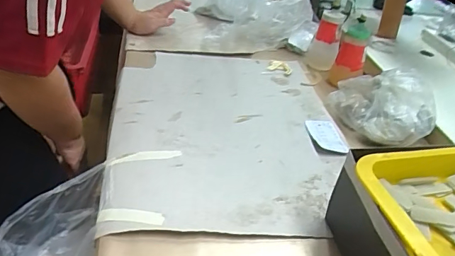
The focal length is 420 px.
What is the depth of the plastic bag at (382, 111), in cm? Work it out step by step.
Endpoints: (327, 103), (435, 104)
Physical size ≈ 18.3 cm
Size in pixels = √((435 − 327)² + (104 − 103)²) = 108 px
Depth = focal length × physical size ÷ size in pixels = 420 × 18.3 ÷ 108 = 71.2 cm
